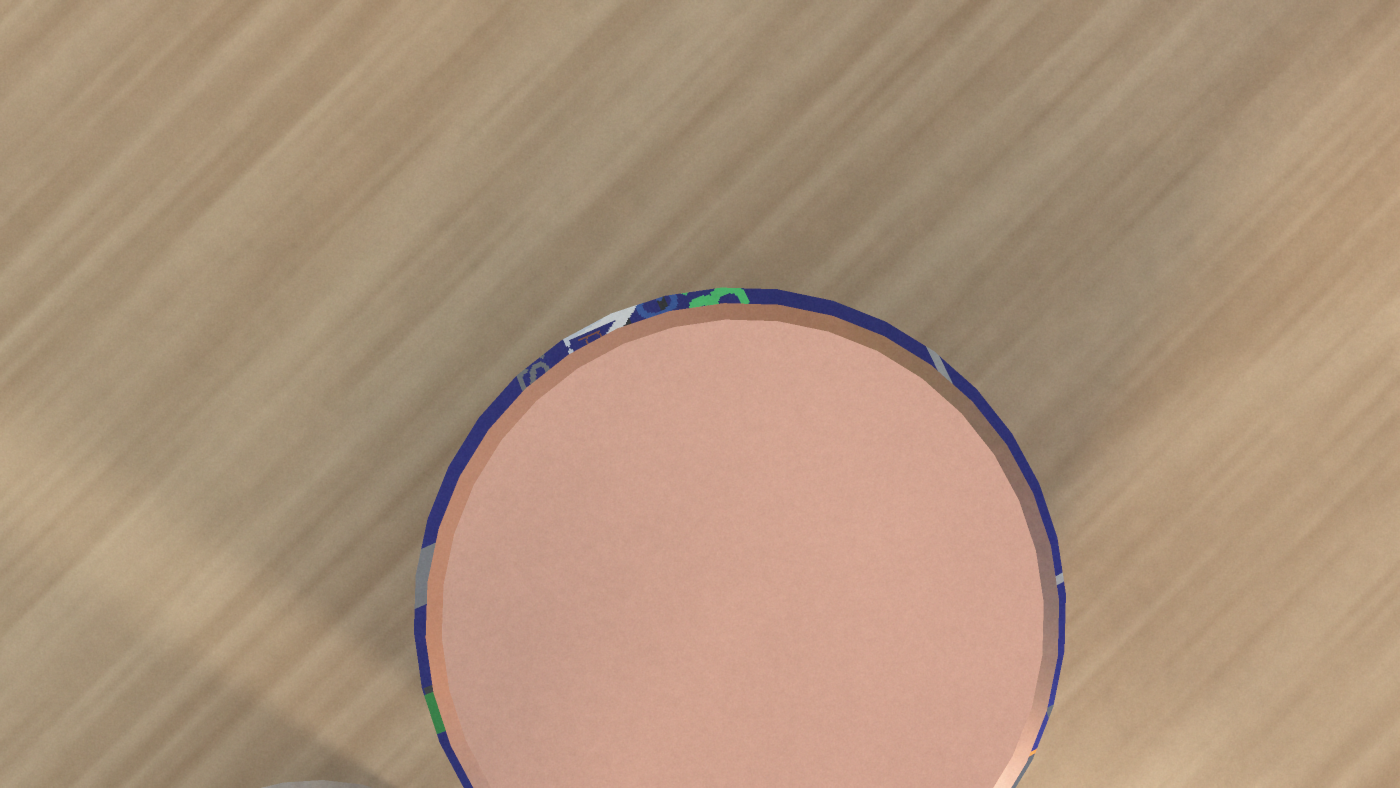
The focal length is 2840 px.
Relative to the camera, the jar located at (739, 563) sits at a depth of 32.0 cm.
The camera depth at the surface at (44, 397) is 43.1 cm.
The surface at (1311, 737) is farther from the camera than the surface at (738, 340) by 10.8 cm.
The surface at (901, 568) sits 32.0 cm from the camera.
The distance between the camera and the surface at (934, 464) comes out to 32.1 cm.
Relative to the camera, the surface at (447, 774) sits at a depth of 42.9 cm.
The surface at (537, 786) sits 31.9 cm from the camera.
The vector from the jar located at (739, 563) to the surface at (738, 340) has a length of 2.5 cm.
